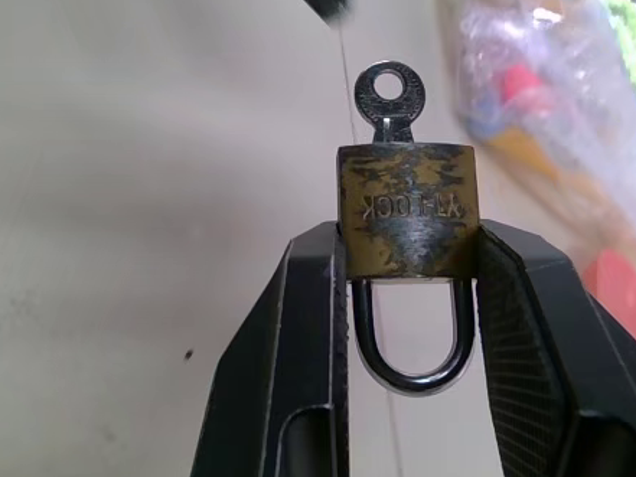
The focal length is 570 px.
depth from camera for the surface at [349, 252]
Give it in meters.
Approximately 0.094 m
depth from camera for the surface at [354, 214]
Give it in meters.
Approximately 0.095 m
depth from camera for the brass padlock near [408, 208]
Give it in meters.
Approximately 0.095 m
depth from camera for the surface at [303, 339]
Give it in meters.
Approximately 0.067 m
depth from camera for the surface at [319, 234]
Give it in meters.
Approximately 0.096 m
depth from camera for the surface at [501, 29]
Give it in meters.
Approximately 0.430 m
